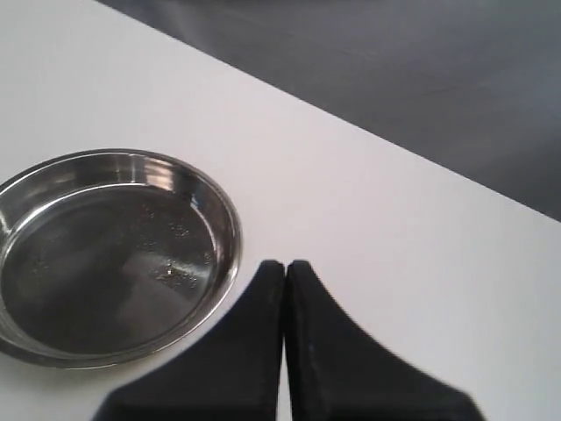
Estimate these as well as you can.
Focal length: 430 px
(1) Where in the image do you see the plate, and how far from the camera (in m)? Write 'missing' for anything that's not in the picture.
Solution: (x=105, y=254), 0.41 m
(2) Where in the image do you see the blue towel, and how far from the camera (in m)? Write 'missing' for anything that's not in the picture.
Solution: missing
